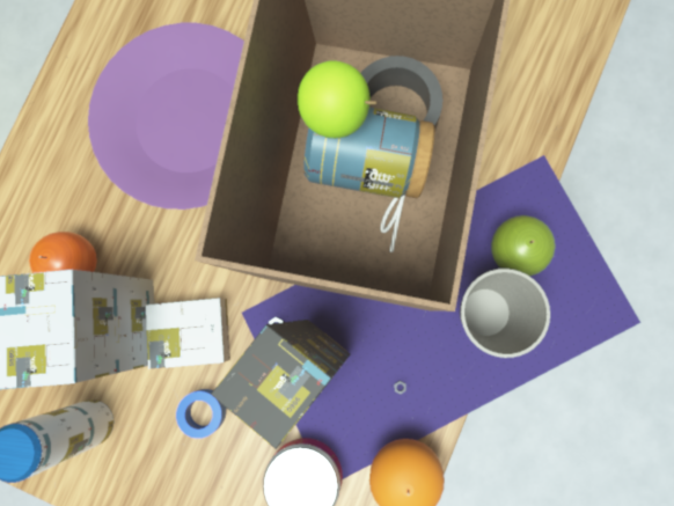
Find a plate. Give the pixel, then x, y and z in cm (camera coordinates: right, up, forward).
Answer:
(165, 112), at (-21.0, 17.2, 64.7)

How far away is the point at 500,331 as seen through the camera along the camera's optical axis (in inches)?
22.60

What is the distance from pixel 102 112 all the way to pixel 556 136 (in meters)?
0.547

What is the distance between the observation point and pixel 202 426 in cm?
59.9

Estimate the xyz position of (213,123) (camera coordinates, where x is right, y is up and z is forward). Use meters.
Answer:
(-0.150, 0.158, 0.640)

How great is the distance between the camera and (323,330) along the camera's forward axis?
1.974ft

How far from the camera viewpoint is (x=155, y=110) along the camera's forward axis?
649 mm

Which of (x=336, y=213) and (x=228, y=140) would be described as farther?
(x=336, y=213)

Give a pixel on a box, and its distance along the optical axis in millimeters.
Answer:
(280,378), 391 millimeters

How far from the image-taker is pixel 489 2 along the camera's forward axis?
0.484 meters

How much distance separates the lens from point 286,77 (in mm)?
537

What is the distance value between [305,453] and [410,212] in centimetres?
29.5

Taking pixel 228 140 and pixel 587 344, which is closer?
pixel 228 140

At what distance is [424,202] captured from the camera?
0.604m

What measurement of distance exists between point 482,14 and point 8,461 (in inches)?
24.18

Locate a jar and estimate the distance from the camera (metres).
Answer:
[374,155], 0.488 metres

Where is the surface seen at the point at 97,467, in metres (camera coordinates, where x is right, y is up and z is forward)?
(-0.276, -0.248, 0.611)

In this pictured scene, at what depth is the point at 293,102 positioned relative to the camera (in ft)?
1.915

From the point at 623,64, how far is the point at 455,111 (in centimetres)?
85.9
